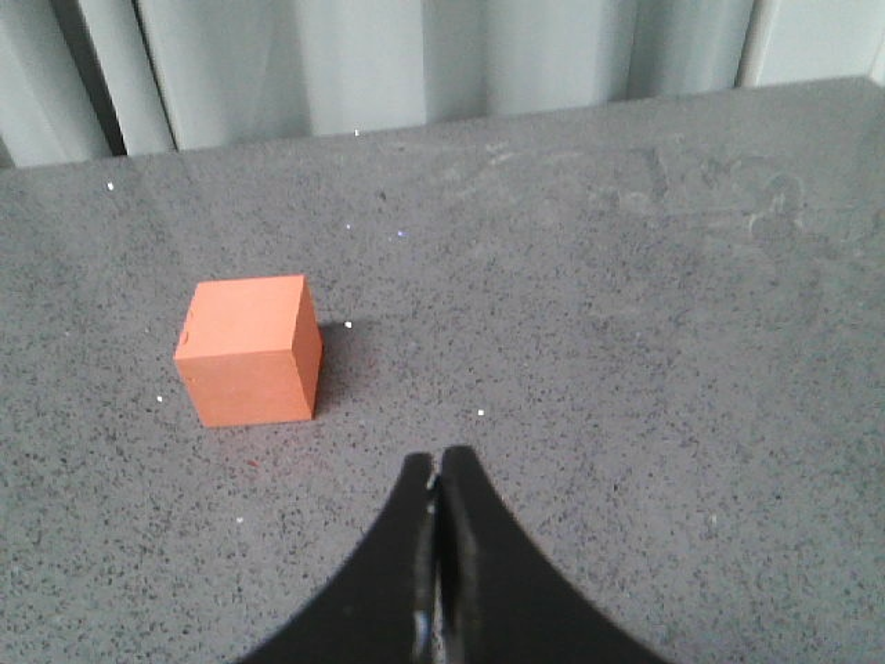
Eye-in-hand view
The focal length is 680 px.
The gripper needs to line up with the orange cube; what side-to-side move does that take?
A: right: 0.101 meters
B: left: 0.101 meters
B: left: 0.101 meters
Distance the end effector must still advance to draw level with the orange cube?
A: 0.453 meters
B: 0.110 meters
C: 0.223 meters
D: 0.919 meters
C: 0.223 meters
